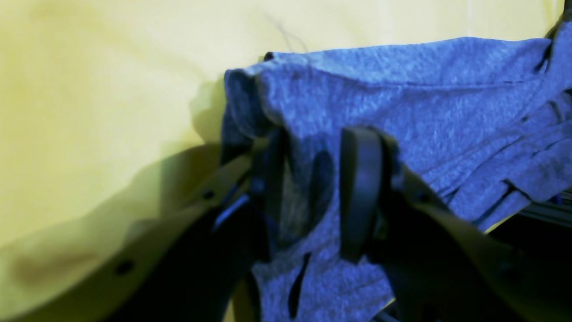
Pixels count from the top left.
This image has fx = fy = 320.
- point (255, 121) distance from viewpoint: 5.2 inches
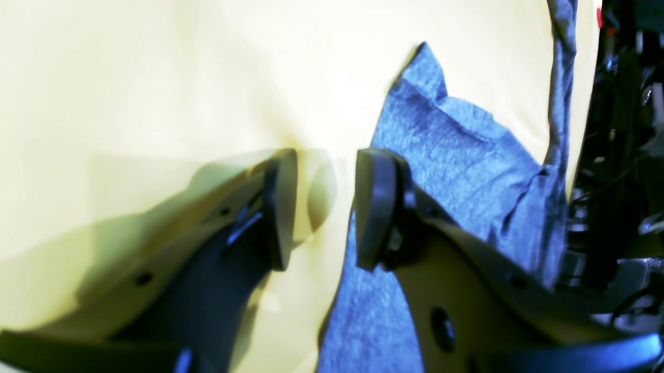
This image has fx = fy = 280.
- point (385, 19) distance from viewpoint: 6.8 inches
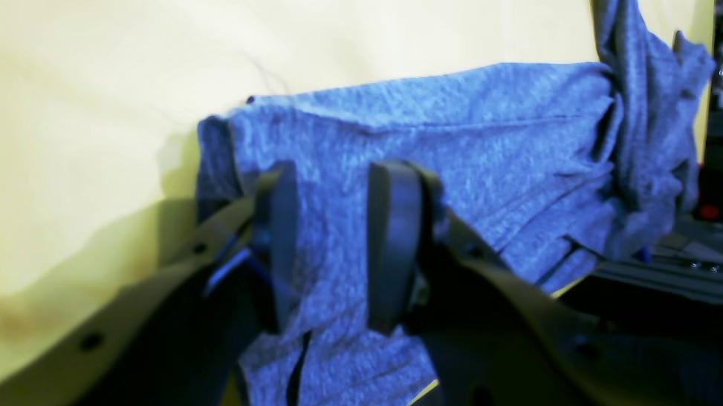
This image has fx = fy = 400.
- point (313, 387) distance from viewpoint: 7.3 inches
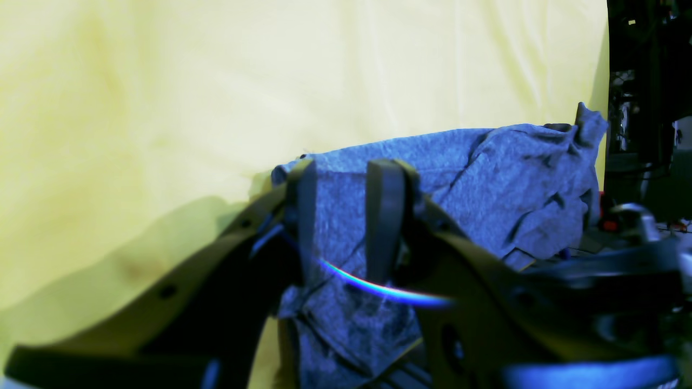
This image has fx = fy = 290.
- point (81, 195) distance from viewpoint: 4.9 inches
